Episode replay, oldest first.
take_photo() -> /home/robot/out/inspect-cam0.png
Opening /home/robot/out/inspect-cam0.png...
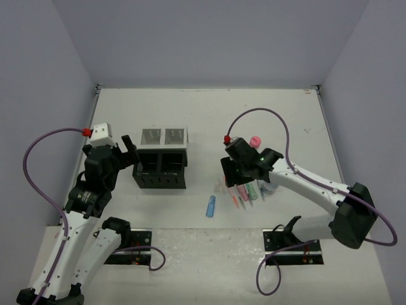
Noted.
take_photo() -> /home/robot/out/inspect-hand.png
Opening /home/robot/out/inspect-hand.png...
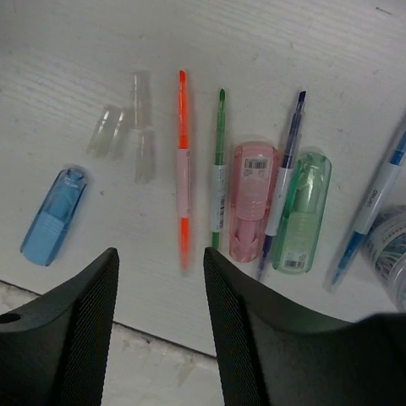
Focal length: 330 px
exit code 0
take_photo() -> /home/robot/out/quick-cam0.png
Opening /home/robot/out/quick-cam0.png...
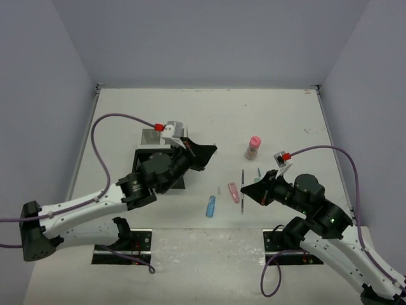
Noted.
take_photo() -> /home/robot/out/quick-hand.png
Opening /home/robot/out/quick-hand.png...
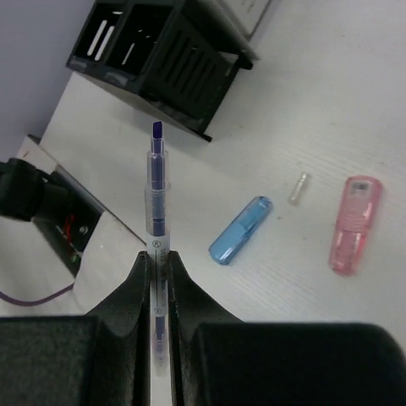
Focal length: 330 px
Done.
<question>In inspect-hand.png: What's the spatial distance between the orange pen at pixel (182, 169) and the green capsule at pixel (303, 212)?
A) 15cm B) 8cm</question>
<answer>B) 8cm</answer>
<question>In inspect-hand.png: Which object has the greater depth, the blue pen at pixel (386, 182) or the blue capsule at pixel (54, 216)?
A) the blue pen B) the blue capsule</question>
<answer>B) the blue capsule</answer>
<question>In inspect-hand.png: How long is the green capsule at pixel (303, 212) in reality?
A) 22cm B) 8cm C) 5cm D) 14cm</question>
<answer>B) 8cm</answer>
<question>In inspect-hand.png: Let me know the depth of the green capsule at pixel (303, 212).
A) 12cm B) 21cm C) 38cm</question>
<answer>B) 21cm</answer>
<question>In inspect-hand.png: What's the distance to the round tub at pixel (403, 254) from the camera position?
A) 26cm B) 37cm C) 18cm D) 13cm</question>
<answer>C) 18cm</answer>
